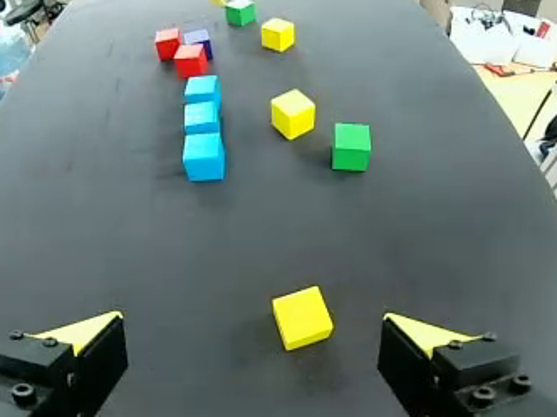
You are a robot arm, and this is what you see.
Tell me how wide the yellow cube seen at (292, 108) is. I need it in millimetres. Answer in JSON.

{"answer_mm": 43}

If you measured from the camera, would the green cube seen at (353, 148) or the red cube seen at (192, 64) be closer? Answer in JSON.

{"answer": "green cube"}

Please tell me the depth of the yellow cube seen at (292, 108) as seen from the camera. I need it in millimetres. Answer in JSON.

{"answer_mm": 311}

